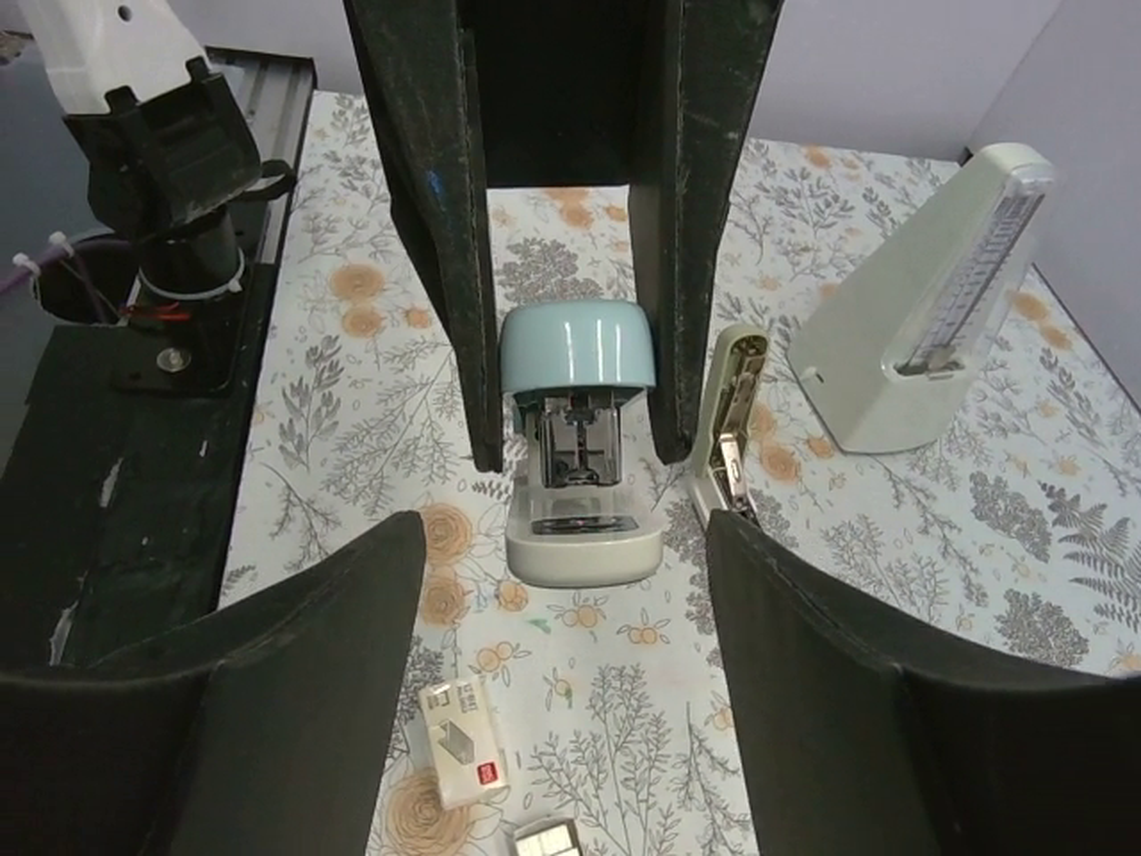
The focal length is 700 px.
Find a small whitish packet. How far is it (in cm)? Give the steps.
Pixel: (457, 712)
Edges: (451, 681), (476, 801)
Size in pixels = √((476 - 451)² + (801 - 681)²) = 123 px
True size ≈ 5.5 cm
Distance = focal length × true size / size in pixels = 700 × 5.5 / 123 = 31.3 cm
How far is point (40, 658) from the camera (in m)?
0.333
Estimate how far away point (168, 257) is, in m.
0.429
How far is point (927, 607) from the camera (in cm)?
44.0
